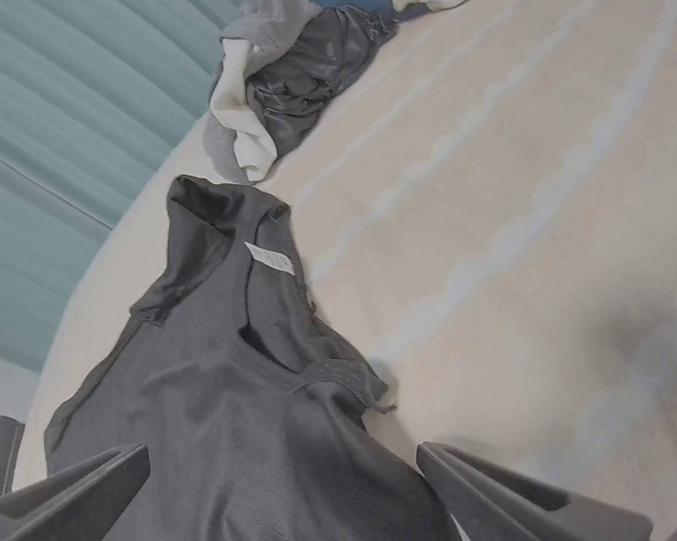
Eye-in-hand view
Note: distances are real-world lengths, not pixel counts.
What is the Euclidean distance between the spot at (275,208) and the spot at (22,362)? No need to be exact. approx 112 inches
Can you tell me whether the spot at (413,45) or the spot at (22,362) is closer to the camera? Should be the spot at (413,45).
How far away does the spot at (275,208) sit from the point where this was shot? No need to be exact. Approximately 9 inches.
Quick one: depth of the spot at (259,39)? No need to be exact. Approximately 10 inches.
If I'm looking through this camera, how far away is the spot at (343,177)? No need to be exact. The camera is 9 inches from the spot at (343,177).
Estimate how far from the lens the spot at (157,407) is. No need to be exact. Roughly 8 inches.
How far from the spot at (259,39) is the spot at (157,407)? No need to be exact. roughly 14 inches
